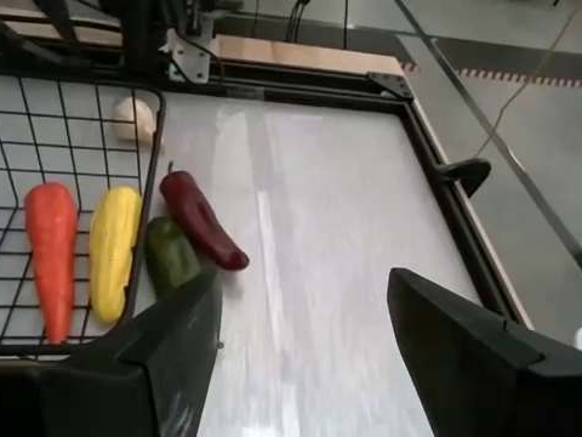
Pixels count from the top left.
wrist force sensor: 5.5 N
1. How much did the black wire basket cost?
I can't tell the basket's price from a photo.
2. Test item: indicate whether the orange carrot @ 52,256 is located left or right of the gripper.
Left
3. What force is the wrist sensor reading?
The wrist force sensor reads 5.5 N.
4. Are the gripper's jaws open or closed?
The gripper's jaws are open.
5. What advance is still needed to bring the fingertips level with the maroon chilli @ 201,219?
24.3 cm
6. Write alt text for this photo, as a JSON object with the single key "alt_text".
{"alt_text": "A robot gripper's view of a white table with a black wire basket and several vegetables in and beside it."}
